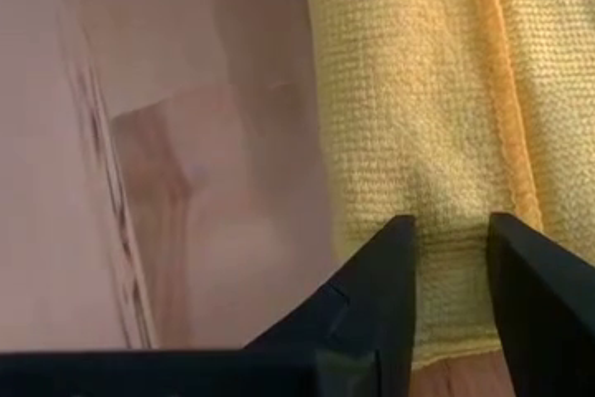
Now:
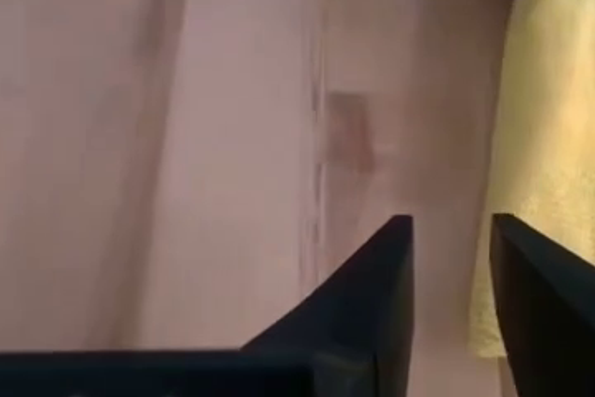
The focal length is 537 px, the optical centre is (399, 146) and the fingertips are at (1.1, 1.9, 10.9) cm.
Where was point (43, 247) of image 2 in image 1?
out of view
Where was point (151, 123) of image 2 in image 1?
out of view
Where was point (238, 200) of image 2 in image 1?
[31, 287]
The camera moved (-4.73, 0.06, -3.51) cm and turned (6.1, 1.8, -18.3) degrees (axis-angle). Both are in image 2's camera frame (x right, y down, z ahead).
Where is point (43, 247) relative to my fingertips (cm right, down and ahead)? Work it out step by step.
Same point in image 1: out of view, so can't triangulate
Depth by eye ≈ 13.4 cm
Right of the camera = (x - centre x) * depth / focal length = (43 - 399) * 13.4 / 537 = -8.9 cm
Down from the camera = (y - centre y) * depth / focal length = (247 - 146) * 13.4 / 537 = 2.5 cm
From the fingertips = (right, down, depth) - fingertips = (-8.9, 2.5, 13.4) - (1.1, 1.9, 10.9) = (-10.0, 0.6, 2.5) cm
Between the fingers? no
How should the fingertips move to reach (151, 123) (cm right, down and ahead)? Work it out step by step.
Same point in image 1: out of view, so can't triangulate
Depth by eye ≈ 15.0 cm
Right of the camera = (x - centre x) * depth / focal length = (151 - 399) * 15.0 / 537 = -6.9 cm
Down from the camera = (y - centre y) * depth / focal length = (123 - 146) * 15.0 / 537 = -0.6 cm
From the fingertips = (right, down, depth) - fingertips = (-6.9, -0.6, 15.0) - (1.1, 1.9, 10.9) = (-8.0, -2.5, 4.1) cm
Between the fingers? no
